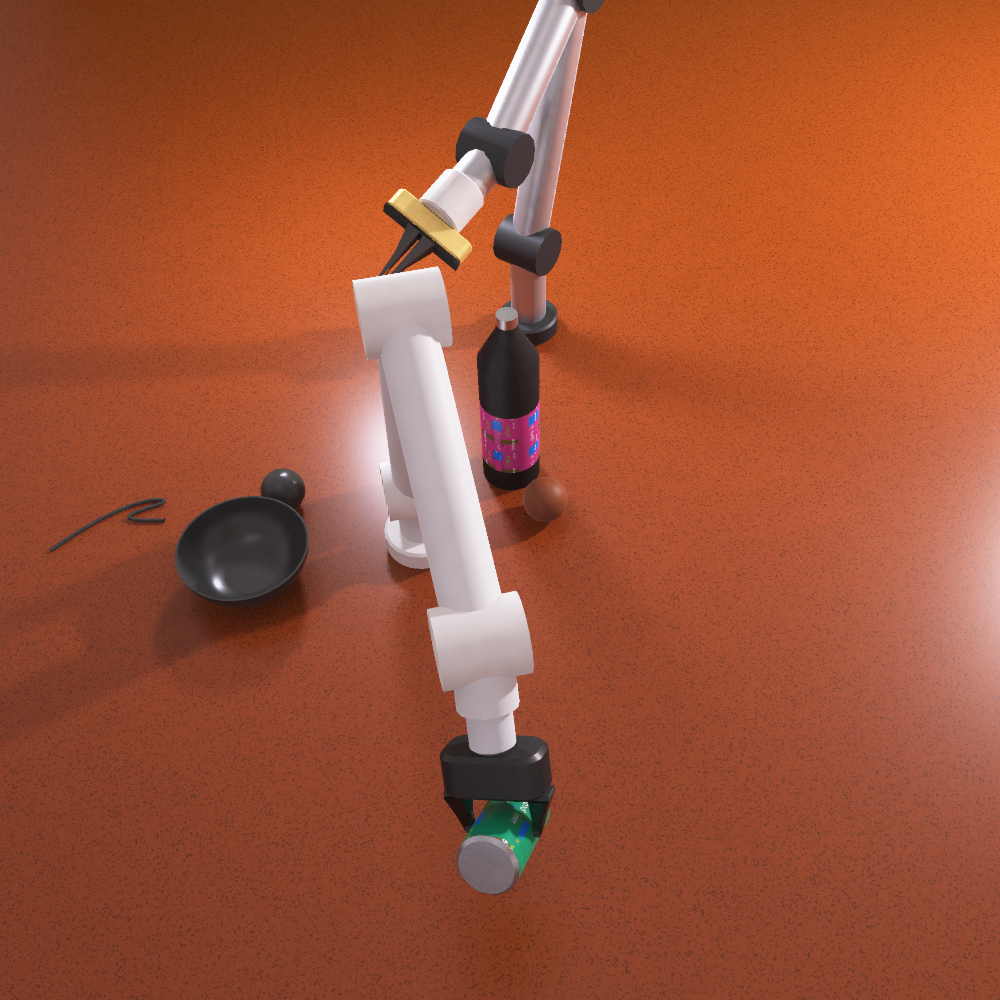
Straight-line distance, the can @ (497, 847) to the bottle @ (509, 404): 0.67m.
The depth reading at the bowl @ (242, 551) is 1.61m.
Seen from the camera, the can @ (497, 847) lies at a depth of 1.06m.
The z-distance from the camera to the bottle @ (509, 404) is 1.54m.
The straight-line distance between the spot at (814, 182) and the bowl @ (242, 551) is 1.36m.
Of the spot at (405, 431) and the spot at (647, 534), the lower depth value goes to the spot at (405, 431).
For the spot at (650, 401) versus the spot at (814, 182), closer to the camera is the spot at (650, 401).
